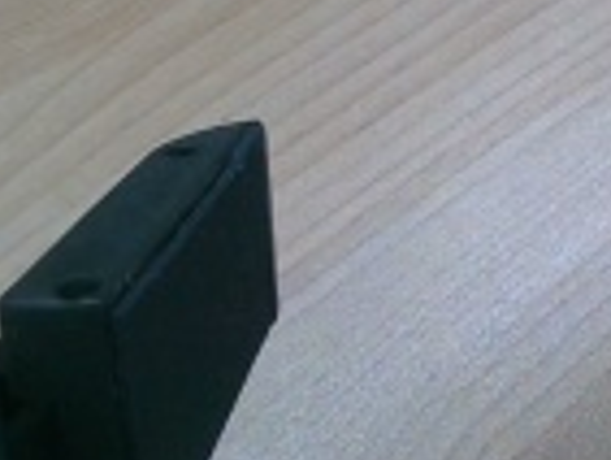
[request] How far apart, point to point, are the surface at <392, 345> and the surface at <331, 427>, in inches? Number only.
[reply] 0.6
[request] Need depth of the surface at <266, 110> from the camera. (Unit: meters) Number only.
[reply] 0.185
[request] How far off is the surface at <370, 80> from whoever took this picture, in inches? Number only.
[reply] 7.3
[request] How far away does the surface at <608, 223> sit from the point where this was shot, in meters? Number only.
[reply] 0.157
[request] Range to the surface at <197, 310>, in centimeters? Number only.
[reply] 8.6
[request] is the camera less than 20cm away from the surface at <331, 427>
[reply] Yes
